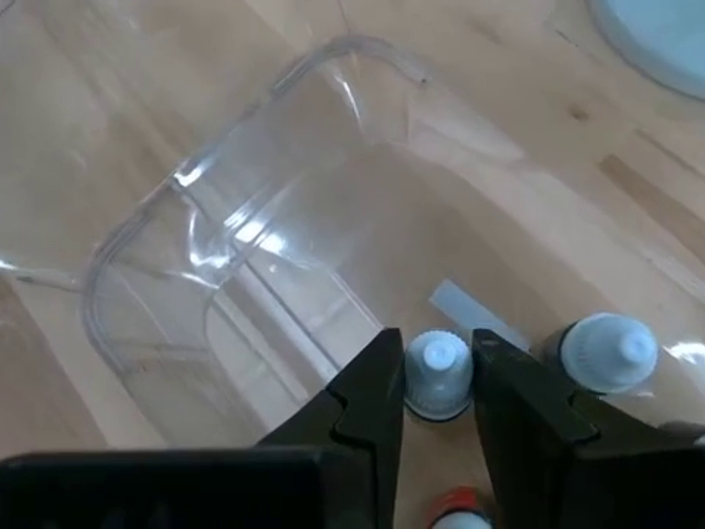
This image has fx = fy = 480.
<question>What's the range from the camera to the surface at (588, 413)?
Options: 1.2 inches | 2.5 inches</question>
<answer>2.5 inches</answer>
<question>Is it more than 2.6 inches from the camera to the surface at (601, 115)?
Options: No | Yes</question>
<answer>Yes</answer>
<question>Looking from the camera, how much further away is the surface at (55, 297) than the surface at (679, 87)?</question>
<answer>1.4 inches</answer>
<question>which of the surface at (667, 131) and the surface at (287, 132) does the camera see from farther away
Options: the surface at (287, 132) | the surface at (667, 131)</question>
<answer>the surface at (287, 132)</answer>
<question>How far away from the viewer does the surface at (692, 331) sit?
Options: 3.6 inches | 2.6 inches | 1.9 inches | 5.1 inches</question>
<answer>5.1 inches</answer>
